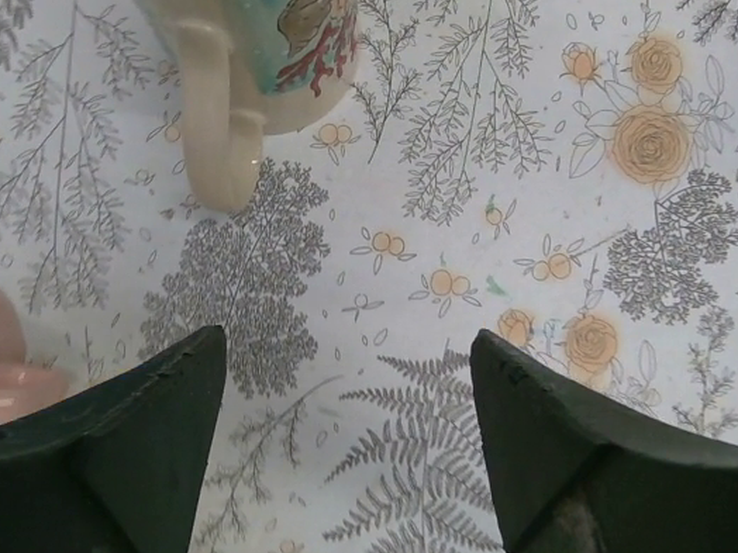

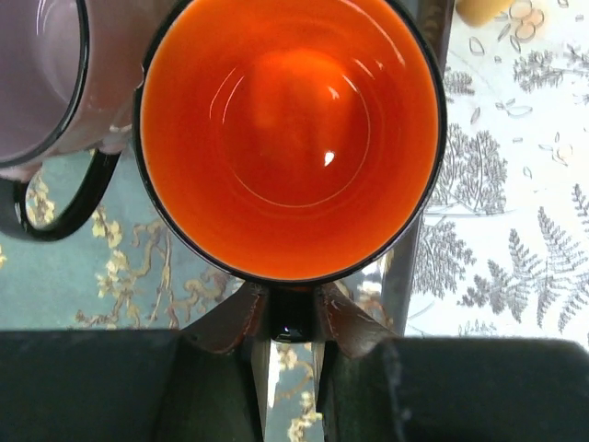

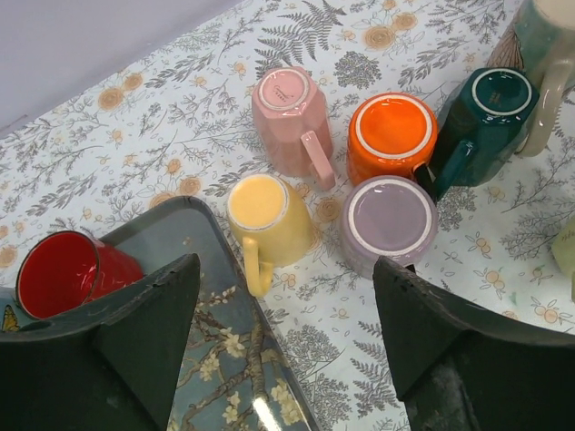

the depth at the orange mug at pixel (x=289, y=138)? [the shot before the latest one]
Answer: 14.7 cm
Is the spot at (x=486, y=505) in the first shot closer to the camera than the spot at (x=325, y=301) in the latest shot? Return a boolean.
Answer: true
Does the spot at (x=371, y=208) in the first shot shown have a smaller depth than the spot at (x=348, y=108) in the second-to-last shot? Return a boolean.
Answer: false
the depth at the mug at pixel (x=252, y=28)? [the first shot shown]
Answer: 17.6 cm
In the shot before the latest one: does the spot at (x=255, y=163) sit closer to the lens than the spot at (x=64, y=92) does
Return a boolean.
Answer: true
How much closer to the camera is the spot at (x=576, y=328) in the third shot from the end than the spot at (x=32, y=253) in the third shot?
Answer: 6.7 cm
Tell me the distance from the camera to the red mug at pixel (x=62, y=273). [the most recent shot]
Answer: 38.7 cm
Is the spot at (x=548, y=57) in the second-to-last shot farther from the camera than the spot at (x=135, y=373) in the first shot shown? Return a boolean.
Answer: true
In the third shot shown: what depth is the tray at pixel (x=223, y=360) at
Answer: 36.7 cm
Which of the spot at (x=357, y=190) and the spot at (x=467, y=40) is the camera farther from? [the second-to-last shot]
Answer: the spot at (x=467, y=40)
